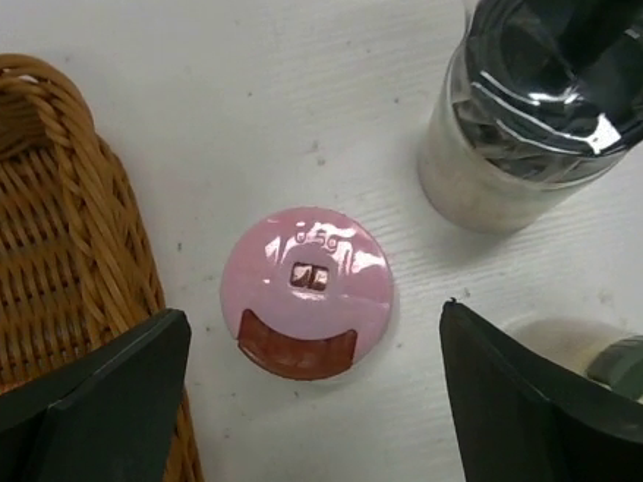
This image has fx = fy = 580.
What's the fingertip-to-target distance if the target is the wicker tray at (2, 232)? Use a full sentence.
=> The straight-line distance between the gripper tips and the wicker tray is 7.2 inches.
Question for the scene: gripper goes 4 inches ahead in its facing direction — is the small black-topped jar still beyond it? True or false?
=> false
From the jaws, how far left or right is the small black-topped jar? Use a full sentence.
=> The lateral offset of the small black-topped jar from the gripper fingertips is 2.7 inches right.
